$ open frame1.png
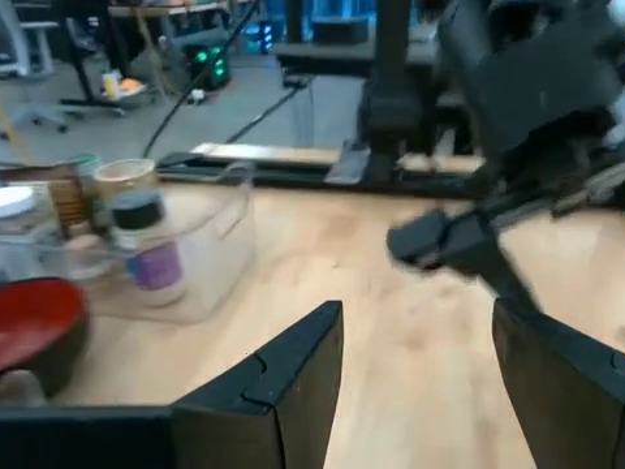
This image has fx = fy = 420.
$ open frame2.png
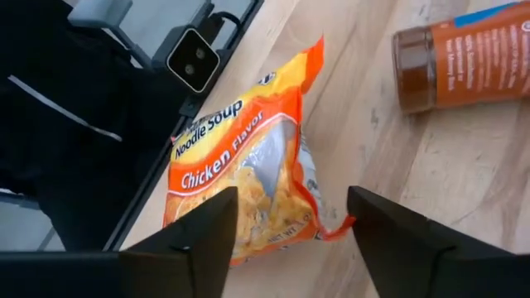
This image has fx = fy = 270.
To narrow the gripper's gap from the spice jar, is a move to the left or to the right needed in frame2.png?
Right

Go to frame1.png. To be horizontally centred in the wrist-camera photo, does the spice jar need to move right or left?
Right

